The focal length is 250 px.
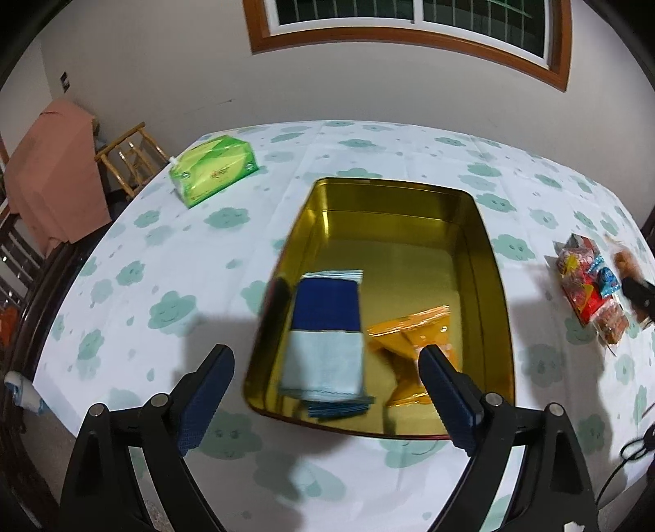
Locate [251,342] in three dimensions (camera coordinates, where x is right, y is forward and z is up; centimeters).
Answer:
(-6.6, 21.1, -5.6)

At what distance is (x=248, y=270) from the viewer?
0.851ft

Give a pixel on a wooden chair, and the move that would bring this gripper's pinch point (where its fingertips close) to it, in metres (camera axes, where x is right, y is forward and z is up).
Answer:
(131,160), offset (-1.275, 1.016, 0.807)

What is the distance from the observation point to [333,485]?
0.446ft

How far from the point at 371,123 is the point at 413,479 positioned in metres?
0.614

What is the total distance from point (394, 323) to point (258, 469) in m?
0.156

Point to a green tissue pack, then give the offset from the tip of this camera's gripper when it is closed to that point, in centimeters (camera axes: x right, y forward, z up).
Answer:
[213,170], offset (-17.4, 20.6, 20.1)

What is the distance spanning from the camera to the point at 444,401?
7.7 cm

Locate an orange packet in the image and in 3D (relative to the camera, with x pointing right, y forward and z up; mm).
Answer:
(414, 340), at (62, 168, -44)

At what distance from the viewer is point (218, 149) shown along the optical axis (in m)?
0.336

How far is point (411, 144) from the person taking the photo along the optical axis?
1.349 ft

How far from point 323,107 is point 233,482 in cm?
130.9

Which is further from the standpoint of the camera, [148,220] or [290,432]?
[148,220]

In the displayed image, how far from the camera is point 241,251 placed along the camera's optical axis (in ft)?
0.908

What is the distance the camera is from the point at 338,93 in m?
0.944

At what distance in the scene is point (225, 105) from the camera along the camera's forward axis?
1.044 meters

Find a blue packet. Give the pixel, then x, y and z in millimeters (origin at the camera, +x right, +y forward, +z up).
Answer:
(328, 327), at (1, 179, -36)

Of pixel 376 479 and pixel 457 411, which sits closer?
pixel 457 411

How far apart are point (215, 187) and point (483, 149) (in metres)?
0.523

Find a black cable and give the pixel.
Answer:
(639, 446)

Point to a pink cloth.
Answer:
(53, 184)

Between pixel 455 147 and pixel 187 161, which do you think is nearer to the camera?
pixel 187 161

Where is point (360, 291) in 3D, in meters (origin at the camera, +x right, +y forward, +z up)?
(0.031, 0.232, -0.012)
